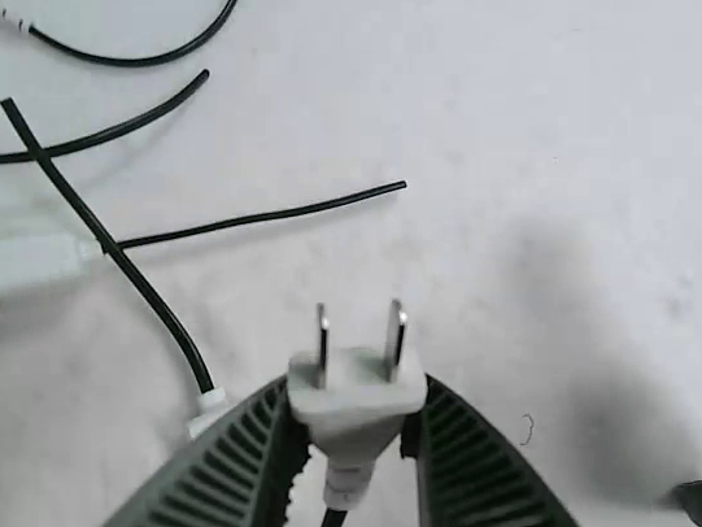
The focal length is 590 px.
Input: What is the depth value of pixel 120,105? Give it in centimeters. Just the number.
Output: 26.1
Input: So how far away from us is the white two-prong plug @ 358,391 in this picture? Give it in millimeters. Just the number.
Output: 118
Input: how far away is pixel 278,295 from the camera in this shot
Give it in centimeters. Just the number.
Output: 25.6
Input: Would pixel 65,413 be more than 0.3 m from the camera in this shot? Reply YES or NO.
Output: NO
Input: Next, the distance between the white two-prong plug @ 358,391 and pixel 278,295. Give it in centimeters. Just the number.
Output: 14.3
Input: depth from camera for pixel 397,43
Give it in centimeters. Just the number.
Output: 29.0
